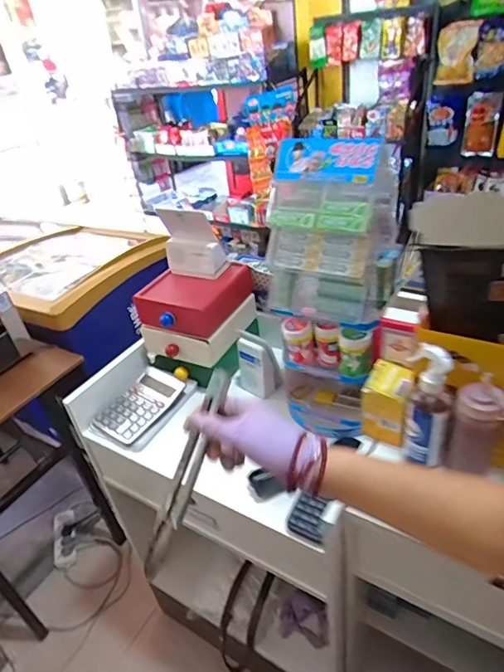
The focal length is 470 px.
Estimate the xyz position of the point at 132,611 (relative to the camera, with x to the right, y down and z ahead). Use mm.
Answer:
(-350, 803, 1364)

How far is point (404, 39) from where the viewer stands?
2.22m

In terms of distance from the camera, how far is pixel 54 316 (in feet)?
4.50

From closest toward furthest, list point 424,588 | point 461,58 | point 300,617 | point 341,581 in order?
point 424,588 < point 341,581 < point 300,617 < point 461,58

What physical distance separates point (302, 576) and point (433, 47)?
2379 millimetres

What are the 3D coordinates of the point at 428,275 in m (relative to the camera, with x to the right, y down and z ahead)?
(0.227, -0.078, 0.600)

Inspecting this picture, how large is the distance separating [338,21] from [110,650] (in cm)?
286.4

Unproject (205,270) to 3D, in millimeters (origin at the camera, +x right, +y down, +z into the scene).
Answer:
(-101, -140, 1003)

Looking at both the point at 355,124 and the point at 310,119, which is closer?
the point at 355,124

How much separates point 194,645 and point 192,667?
0.05 m

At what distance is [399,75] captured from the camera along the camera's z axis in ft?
7.34

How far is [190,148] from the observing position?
2718 millimetres

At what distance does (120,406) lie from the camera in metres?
1.00

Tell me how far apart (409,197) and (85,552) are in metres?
2.06

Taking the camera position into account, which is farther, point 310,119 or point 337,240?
point 310,119

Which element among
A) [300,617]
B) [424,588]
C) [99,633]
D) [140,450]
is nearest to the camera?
[424,588]

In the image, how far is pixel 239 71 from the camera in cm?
237.6

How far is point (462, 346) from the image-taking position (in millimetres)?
624

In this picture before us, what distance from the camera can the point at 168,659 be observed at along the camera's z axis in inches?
51.22

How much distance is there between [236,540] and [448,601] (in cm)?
35.9

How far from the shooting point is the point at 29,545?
1.68m

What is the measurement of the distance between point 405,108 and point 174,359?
1.81 meters

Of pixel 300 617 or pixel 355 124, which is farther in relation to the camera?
pixel 355 124
